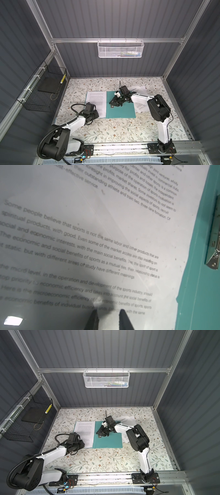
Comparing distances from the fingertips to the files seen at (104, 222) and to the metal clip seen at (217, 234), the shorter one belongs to the files.
